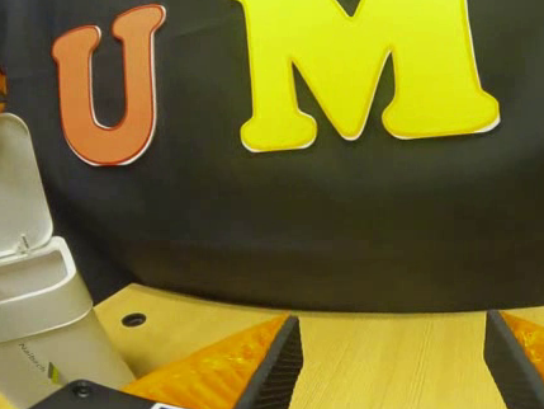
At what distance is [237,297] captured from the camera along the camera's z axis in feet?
2.605

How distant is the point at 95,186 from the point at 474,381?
0.759m

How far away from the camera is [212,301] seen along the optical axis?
2.734 feet

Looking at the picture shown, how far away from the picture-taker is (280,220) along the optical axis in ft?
2.093

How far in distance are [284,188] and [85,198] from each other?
46.5 centimetres

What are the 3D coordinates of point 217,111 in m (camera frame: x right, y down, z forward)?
(-0.088, -0.156, 0.604)

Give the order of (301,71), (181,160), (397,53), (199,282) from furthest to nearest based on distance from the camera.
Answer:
(199,282) → (181,160) → (301,71) → (397,53)

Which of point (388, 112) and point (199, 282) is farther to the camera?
point (199, 282)

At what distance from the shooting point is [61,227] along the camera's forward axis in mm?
895

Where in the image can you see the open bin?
(6, 306)

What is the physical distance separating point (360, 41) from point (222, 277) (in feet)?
1.750

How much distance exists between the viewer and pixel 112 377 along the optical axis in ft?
1.377

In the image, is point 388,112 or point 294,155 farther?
point 294,155

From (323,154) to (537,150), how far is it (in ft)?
0.948

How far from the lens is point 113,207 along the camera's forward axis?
2.532 feet

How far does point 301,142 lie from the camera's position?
0.558 metres

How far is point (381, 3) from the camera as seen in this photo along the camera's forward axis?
44.2 cm

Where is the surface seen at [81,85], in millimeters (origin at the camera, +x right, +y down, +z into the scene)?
(-398, -238, 721)
